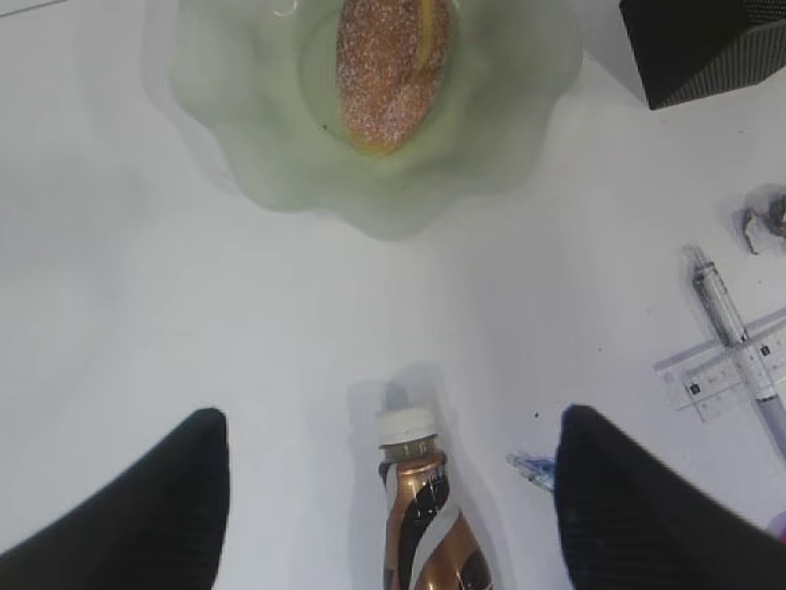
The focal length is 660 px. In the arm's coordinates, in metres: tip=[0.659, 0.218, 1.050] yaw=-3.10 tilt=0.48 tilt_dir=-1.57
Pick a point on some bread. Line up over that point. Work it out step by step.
Bread: at (396, 19)
Where the gripper would land: (375, 383)
Gap right in the image ≈ 0.009 m
Gap up in the image ≈ 0.190 m
Image right, in the arm's axes = (cos(yaw), sin(yaw)) = (cos(-3.10), sin(-3.10)) = (-0.999, -0.042)
Image up, in the arm's axes = (-sin(yaw), cos(yaw)) = (0.042, -0.999)
Move = gap right × image right + gap up × image up = 0.009 × (-0.999, -0.042) + 0.190 × (0.042, -0.999) = (-0.001, -0.190) m
New position = tip + move = (0.659, 0.218) + (-0.001, -0.190) = (0.658, 0.028) m
Distance to move = √((-0.001)² + (-0.190)²) = 0.190 m
Lined up before the move (within 0.02 m)? 0.190 ≥ 0.02, so no
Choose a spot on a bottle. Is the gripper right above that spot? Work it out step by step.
Bottle: at (438, 583)
Where the gripper would land: (375, 383)
Gap right in the image ≈ 0.030 m
Gap up in the image ≈ -0.094 m
Image right, in the arm's axes = (cos(yaw), sin(yaw)) = (cos(-3.10), sin(-3.10)) = (-0.999, -0.042)
Image up, in the arm's axes = (-sin(yaw), cos(yaw)) = (0.042, -0.999)
Move = gap right × image right + gap up × image up = 0.030 × (-0.999, -0.042) + (-0.094) × (0.042, -0.999) = (-0.034, 0.093) m
New position = tip + move = (0.659, 0.218) + (-0.034, 0.093) = (0.625, 0.311) m
Distance to move = √((-0.034)² + 0.093²) = 0.099 m
Lined up (within 0.02 m)? 0.099 ≥ 0.02, so no
